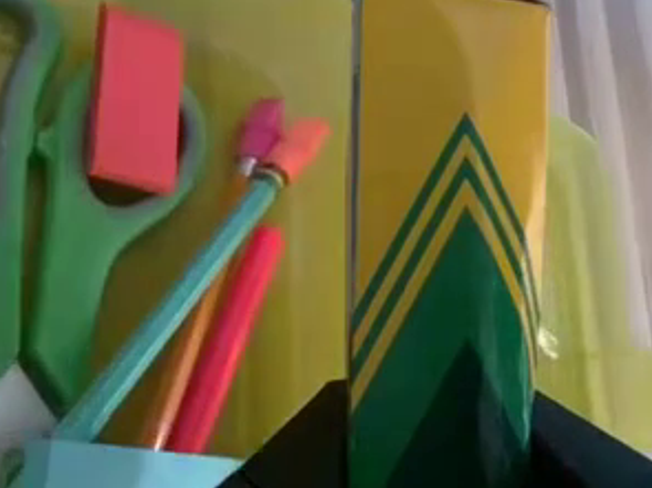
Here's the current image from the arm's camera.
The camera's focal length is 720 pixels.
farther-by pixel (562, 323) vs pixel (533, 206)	8.5 inches
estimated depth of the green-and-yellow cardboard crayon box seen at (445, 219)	3.0 inches
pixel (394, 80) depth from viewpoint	3.1 inches
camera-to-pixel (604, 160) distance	13.6 inches
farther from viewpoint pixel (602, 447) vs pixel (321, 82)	pixel (321, 82)
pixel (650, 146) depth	14.9 inches
